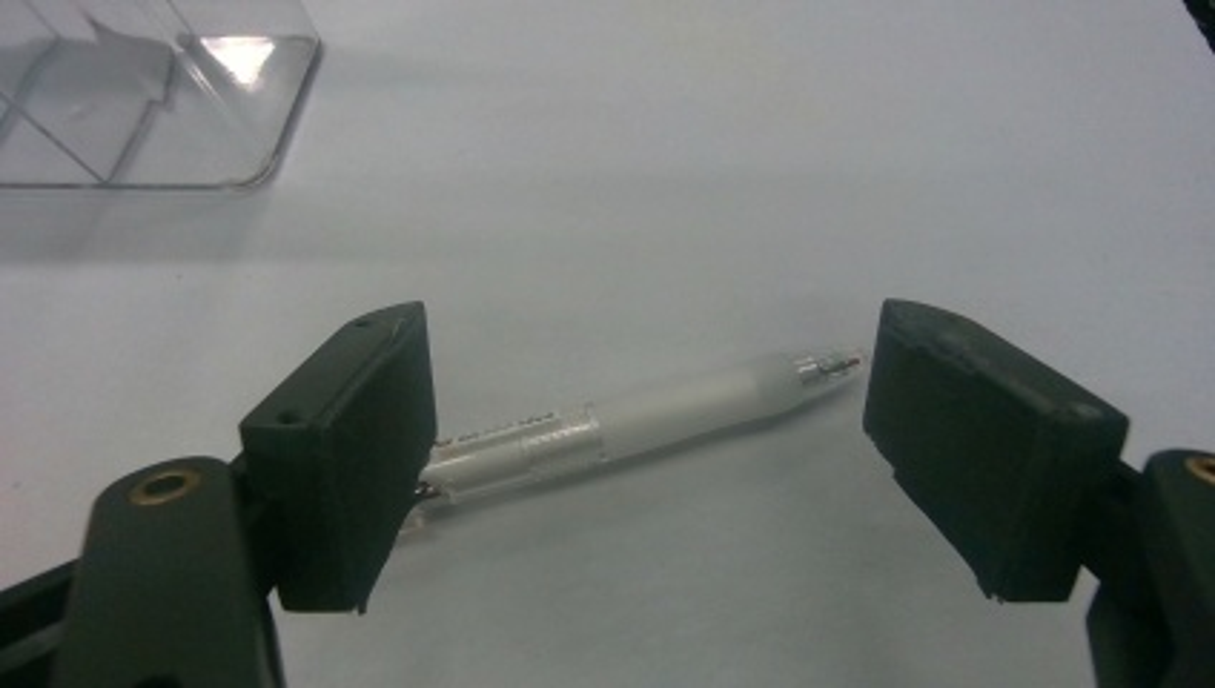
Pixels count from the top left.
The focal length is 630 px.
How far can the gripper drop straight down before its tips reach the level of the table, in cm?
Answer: 1.6cm
